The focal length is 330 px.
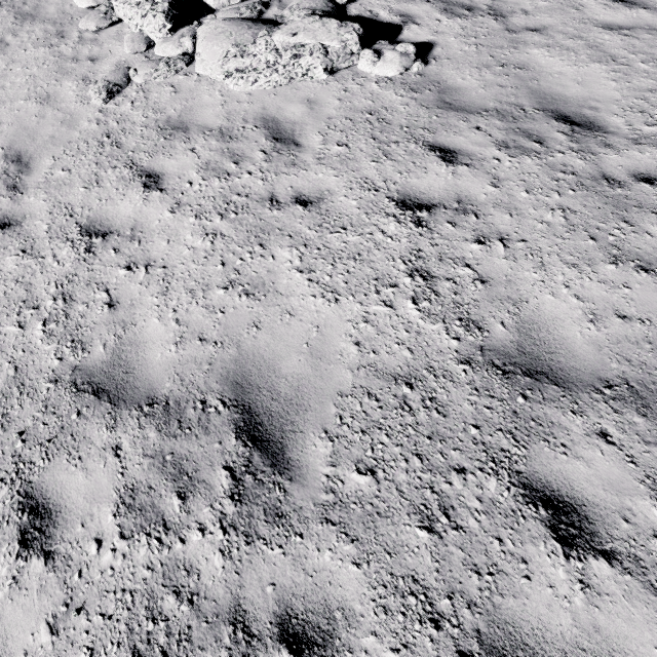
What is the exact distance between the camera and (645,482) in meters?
2.43

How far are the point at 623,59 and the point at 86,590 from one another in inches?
372

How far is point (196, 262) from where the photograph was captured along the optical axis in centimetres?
393

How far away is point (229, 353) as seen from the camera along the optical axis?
11.0 ft

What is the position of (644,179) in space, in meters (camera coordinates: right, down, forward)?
(3.79, -1.79, 3.95)

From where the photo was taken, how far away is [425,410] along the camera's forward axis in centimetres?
287

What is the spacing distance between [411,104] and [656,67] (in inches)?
151

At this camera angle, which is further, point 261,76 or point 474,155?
point 261,76

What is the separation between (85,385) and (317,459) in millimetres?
2495

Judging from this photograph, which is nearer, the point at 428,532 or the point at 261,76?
the point at 428,532

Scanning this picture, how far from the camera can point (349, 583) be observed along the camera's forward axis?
229 centimetres

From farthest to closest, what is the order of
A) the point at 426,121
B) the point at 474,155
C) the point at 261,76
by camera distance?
the point at 261,76 → the point at 426,121 → the point at 474,155

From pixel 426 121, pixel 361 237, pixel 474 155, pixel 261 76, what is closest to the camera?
pixel 361 237

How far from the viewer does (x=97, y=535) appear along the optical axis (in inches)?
103

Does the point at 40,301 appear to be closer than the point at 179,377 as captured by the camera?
No

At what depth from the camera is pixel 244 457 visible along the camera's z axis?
2807 millimetres

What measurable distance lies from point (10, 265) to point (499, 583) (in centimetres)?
606

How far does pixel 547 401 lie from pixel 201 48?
24.9ft

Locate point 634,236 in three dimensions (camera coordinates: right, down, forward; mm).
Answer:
(3314, -994, 3553)

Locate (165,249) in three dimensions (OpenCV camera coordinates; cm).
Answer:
(-201, -97, 406)

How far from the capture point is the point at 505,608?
2.15 metres

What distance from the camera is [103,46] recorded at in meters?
6.54

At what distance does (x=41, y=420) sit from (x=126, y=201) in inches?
116
